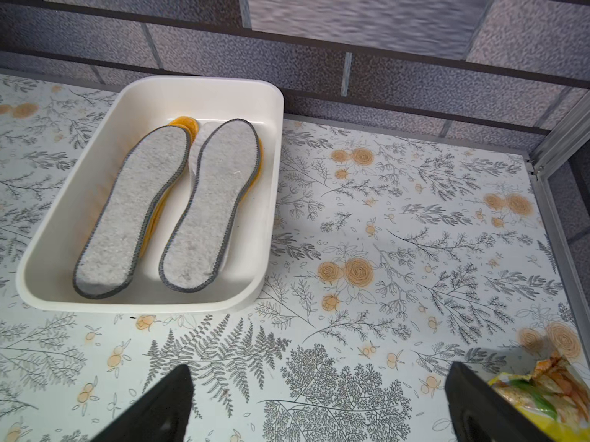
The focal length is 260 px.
Q: How far is the grey felt insole located at (154, 164) displaced vertically from the end effector's aim, in the end effector frame (cm)?
A: 0.4 centimeters up
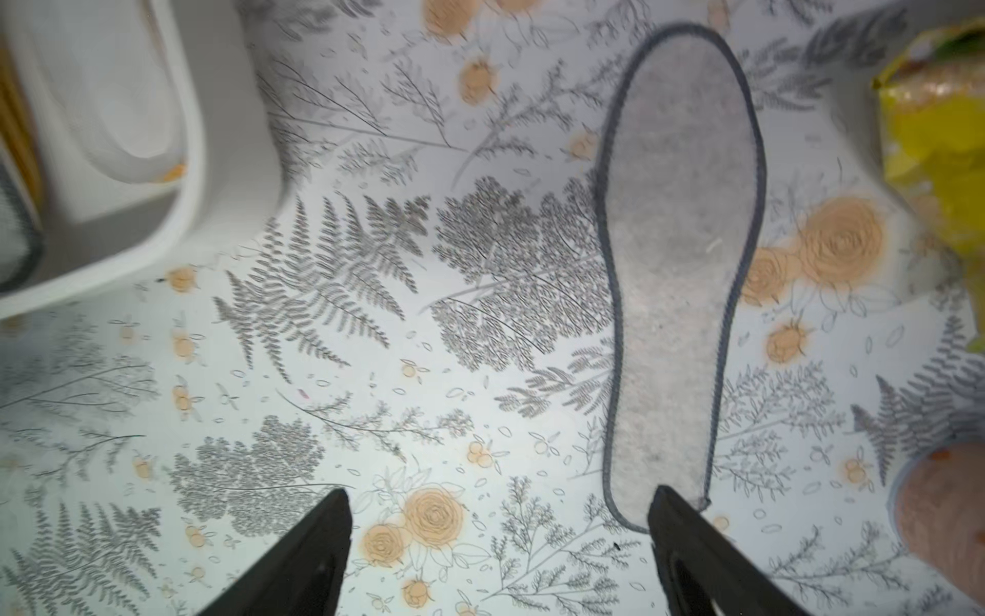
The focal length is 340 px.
Q: How far is the grey felt insole located at (682, 178) displaced vertically from the end effector's aim, in the end effector frame?
A) 6.4 centimeters up
B) 6.4 centimeters down
A: A) 6.4 centimeters up
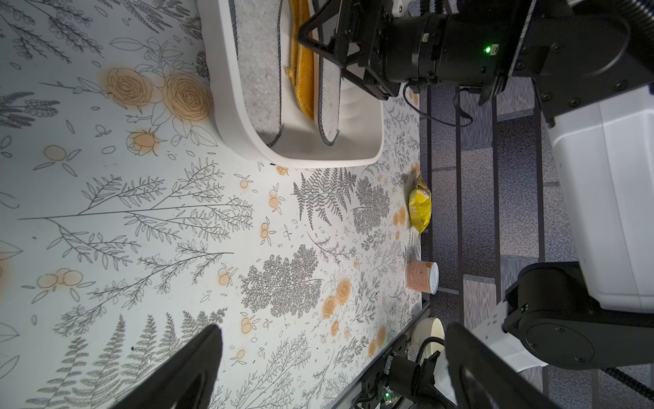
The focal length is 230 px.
Q: How far is the grey felt insole located at (255, 17) displaced vertically from the end effector's aim, in the end effector frame?
A) 13.7 centimeters up
B) 13.7 centimeters down
A: A) 13.7 centimeters up
